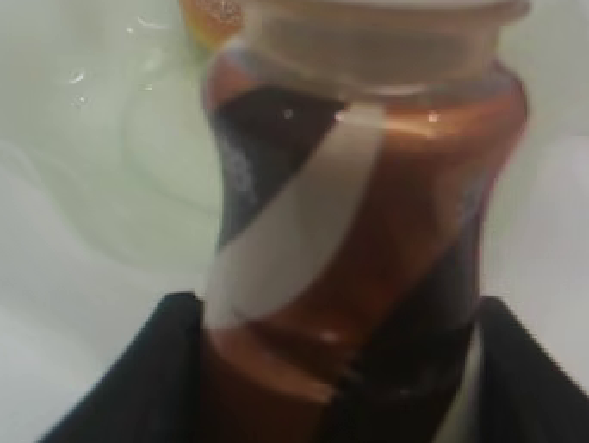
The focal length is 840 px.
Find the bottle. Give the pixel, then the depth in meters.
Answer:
[362,183], 0.080 meters

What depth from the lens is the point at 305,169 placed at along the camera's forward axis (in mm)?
80

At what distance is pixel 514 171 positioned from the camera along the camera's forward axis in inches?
10.34

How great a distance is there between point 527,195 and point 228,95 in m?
0.226

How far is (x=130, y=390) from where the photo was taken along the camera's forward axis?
0.308 feet

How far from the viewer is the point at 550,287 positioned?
264 millimetres

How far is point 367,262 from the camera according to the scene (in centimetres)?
8.4

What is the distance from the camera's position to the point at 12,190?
26.7 cm

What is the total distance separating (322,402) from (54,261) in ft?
0.581

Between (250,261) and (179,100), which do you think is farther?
(179,100)

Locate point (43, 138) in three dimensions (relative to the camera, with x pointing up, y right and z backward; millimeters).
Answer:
(25, -76, -259)

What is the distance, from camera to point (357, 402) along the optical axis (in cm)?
8.8

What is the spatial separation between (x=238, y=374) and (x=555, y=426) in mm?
33

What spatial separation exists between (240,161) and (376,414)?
2.9 centimetres

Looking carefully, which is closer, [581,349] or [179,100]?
[581,349]

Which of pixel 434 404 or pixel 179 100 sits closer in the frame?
pixel 434 404

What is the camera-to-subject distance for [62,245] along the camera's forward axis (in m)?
0.254

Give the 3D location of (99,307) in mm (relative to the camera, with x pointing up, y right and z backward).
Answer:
(-23, -54, -240)
